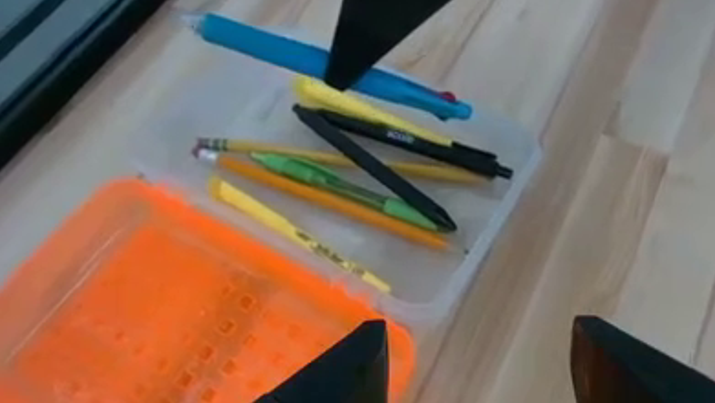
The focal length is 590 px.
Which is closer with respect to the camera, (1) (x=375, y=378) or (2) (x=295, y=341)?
(1) (x=375, y=378)

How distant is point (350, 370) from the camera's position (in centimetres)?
8.1

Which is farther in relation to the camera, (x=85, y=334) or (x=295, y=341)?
(x=85, y=334)

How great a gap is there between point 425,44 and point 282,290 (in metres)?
0.209

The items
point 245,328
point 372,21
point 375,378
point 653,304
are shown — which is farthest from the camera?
point 245,328

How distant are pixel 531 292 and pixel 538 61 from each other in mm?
176

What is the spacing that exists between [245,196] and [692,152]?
0.274m

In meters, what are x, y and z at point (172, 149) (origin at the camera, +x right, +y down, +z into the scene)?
(-0.119, -0.033, 0.409)

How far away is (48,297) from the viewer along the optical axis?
0.355 m

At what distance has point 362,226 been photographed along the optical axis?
13.87 inches

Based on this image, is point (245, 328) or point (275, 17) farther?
point (275, 17)

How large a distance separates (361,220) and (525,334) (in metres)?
0.116

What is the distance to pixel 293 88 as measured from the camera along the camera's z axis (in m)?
0.422

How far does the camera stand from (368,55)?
27.3cm

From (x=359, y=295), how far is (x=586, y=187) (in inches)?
6.12

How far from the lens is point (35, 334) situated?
1.144ft

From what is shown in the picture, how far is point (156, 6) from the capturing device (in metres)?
0.501

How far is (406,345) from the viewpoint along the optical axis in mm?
286

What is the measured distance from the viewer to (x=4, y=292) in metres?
0.339

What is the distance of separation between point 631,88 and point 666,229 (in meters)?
0.109

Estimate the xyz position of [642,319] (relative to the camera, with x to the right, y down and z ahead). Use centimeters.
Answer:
(15.1, 6.2, 29.4)

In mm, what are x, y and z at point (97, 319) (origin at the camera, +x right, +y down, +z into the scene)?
(-144, 67, 348)

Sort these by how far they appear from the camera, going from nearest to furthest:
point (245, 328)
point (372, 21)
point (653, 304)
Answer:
1. point (372, 21)
2. point (653, 304)
3. point (245, 328)
